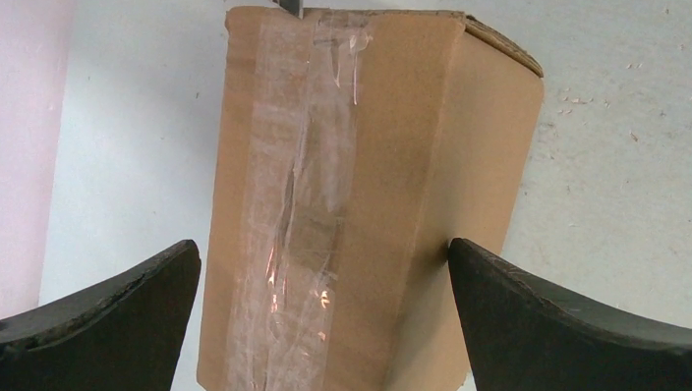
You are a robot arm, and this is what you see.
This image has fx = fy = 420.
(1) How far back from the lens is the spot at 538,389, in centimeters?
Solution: ~9 centimeters
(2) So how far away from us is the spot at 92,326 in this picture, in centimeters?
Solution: ~8 centimeters
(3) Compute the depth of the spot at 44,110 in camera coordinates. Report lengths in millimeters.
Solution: ~498 millimeters
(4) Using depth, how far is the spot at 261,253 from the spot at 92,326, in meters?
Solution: ~0.09 meters
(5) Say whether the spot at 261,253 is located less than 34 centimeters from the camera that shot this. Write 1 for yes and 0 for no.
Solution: 1
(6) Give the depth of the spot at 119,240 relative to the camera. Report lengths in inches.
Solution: ~18 inches
